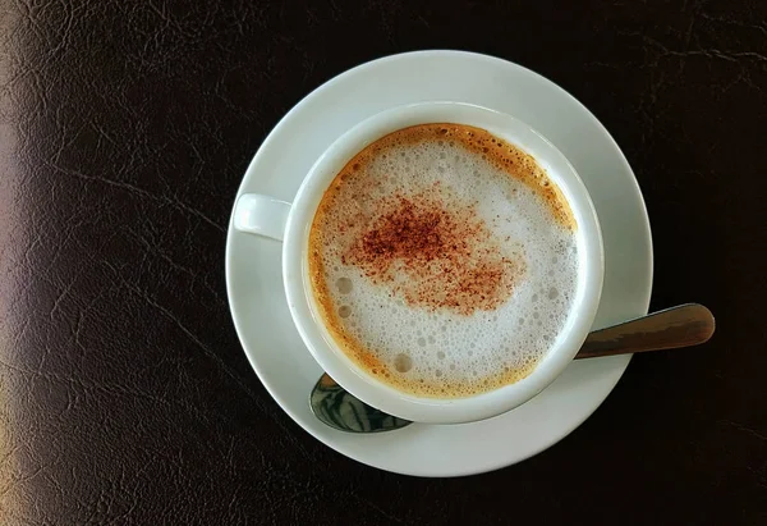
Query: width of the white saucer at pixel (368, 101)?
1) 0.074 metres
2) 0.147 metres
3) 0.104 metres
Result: 2
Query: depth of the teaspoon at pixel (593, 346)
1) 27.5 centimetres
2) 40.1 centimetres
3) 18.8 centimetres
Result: 2
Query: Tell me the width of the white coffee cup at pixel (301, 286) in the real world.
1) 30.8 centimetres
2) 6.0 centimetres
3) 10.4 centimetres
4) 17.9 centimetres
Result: 3
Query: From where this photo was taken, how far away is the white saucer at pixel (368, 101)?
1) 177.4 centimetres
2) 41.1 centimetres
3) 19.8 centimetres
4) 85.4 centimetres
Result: 2
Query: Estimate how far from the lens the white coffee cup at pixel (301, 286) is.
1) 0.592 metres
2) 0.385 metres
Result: 2
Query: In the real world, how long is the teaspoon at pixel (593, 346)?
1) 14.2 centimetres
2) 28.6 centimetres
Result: 1
